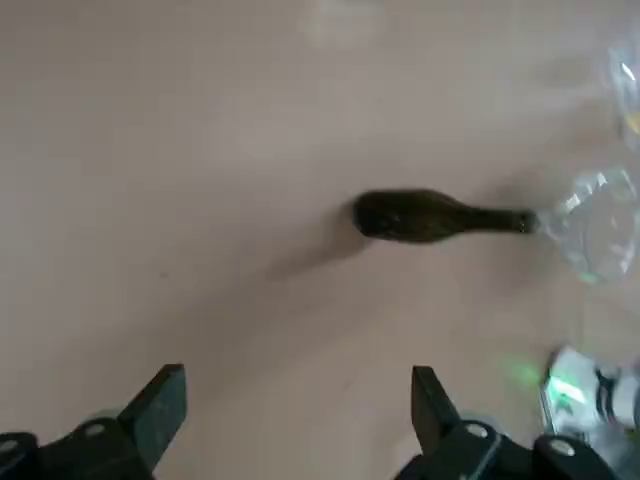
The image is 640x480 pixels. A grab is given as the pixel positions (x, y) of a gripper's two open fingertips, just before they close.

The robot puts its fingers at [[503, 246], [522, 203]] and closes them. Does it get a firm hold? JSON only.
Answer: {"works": true}

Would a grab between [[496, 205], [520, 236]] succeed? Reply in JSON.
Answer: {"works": true}

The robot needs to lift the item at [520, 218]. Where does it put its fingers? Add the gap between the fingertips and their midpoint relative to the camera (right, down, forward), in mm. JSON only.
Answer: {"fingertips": [[493, 203], [515, 246]], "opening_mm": 73, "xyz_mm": [233, -26, 491]}

